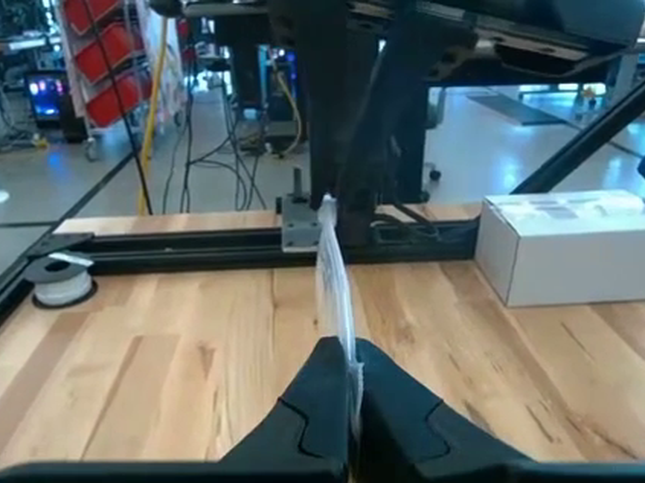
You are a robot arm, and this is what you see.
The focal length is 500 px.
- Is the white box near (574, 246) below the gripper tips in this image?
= no
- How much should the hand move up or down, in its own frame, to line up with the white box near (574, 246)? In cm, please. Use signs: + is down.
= 7
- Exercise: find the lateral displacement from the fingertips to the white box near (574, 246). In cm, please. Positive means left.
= -24
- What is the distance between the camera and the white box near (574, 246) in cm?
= 46
